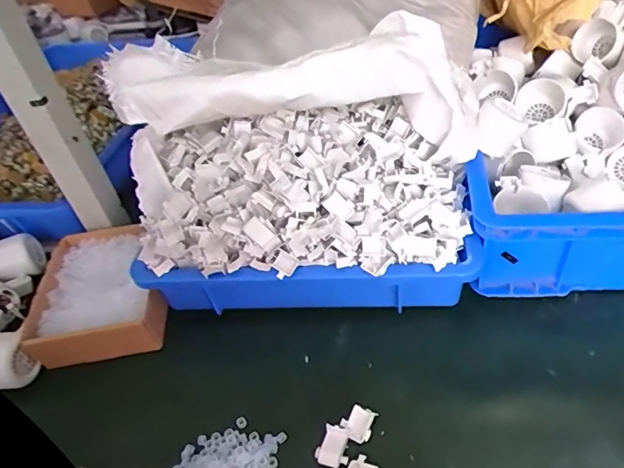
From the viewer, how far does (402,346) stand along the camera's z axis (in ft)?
1.620

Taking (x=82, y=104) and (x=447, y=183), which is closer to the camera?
(x=447, y=183)

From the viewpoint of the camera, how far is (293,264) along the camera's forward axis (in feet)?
1.585

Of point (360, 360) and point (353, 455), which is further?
point (360, 360)

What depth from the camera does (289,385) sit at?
19.03 inches

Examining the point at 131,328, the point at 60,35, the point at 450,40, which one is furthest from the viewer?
the point at 60,35

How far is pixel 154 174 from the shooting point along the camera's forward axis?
1.727 feet

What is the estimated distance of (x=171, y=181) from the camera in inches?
21.01

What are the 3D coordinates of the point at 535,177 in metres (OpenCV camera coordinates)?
(0.251, -0.063, 0.510)

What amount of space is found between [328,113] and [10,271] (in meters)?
0.443

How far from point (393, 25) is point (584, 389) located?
15.81 inches

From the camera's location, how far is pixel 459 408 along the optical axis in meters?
0.444

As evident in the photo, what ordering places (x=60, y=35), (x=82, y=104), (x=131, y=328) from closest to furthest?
(x=131, y=328) → (x=82, y=104) → (x=60, y=35)

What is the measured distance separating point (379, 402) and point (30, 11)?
49.68 inches

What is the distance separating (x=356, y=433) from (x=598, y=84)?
1.640 ft

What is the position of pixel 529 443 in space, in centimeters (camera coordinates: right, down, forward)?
(19.6, 18.9, 41.1)

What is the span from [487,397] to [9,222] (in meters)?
0.627

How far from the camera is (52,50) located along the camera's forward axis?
0.986m

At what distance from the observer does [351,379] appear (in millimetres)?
470

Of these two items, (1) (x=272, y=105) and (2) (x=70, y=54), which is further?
(2) (x=70, y=54)

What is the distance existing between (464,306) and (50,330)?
456 millimetres

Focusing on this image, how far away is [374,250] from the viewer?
46.9cm

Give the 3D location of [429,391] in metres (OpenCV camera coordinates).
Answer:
(0.117, 0.156, 0.459)
